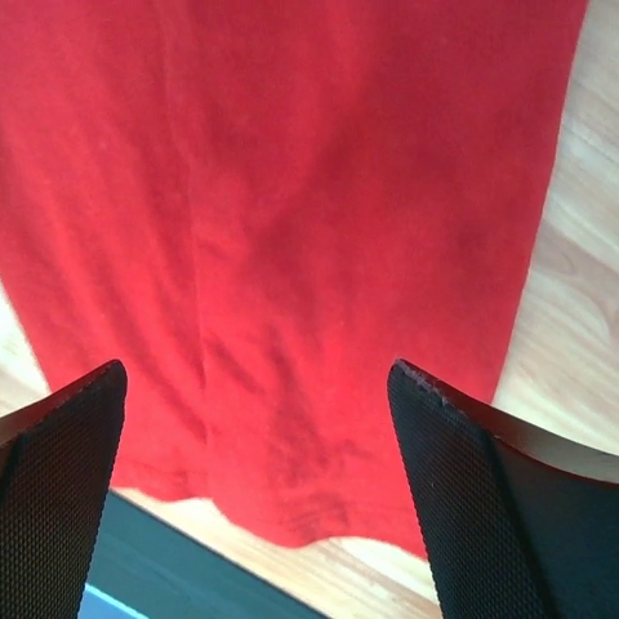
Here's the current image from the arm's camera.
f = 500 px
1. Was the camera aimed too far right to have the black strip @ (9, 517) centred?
yes
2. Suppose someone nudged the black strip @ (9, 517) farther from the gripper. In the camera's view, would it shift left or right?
left
